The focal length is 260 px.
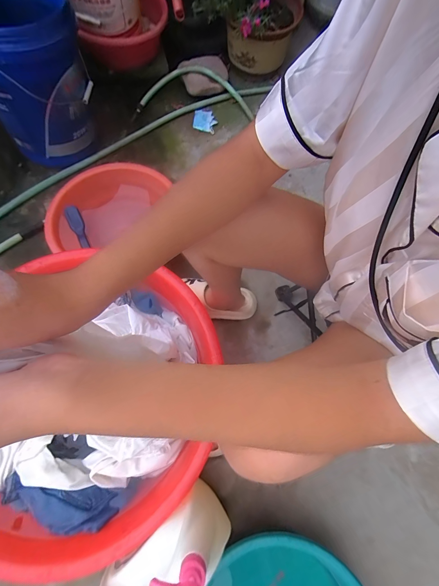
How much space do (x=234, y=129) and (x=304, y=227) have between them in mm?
828

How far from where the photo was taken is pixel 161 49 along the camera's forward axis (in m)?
1.007

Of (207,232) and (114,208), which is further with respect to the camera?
(114,208)

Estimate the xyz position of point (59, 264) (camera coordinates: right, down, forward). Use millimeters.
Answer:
(-365, -64, 597)

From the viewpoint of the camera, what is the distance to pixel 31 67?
2.034 ft

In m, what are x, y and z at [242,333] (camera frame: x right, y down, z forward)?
(0.064, 0.114, 0.737)

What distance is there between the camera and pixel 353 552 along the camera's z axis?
58.3 centimetres

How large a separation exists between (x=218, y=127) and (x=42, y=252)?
76.3 centimetres

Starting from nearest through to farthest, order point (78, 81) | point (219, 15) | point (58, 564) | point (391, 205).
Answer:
point (391, 205)
point (58, 564)
point (78, 81)
point (219, 15)

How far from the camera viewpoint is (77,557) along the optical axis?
433 mm

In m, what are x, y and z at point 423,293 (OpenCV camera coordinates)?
(0.175, 0.001, 0.225)

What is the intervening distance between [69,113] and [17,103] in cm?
12.2

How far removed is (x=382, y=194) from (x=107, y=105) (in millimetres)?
1118

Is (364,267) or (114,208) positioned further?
(114,208)

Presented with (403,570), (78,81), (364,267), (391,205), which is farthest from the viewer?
(78,81)

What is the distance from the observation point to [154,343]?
1.705ft

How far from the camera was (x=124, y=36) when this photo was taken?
2.843ft

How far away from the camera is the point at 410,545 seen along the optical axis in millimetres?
589

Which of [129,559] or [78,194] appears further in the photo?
[78,194]

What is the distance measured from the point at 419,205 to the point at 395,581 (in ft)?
2.662

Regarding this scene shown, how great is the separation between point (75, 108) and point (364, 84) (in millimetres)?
870

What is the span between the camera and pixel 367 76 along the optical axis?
19.6cm

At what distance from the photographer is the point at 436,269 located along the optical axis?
21.5cm
